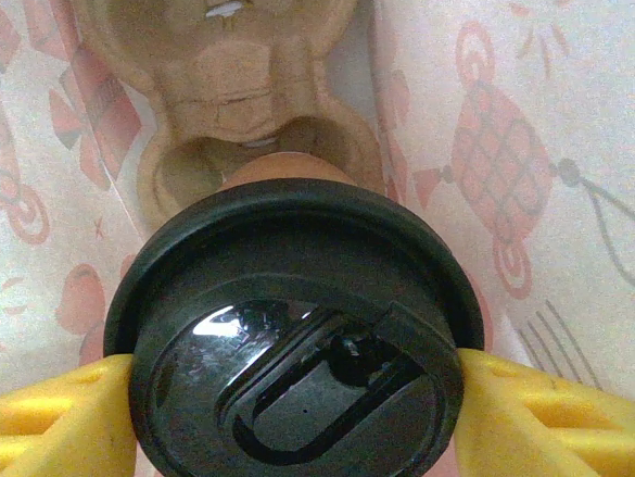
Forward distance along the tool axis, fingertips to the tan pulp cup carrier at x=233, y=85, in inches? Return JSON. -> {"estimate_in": 4.2}
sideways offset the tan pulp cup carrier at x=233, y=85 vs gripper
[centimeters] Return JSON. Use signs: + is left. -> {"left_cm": 2.3}
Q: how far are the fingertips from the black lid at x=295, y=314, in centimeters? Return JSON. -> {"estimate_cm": 2.6}
